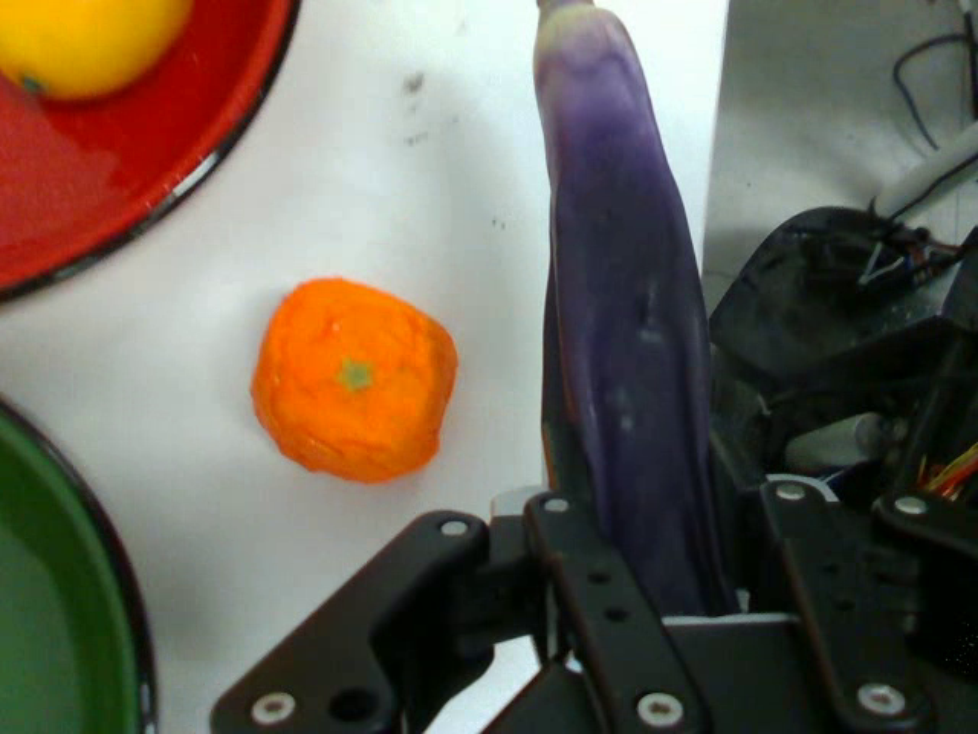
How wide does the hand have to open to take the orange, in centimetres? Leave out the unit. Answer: 5.6
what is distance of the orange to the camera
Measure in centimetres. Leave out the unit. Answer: 25.8
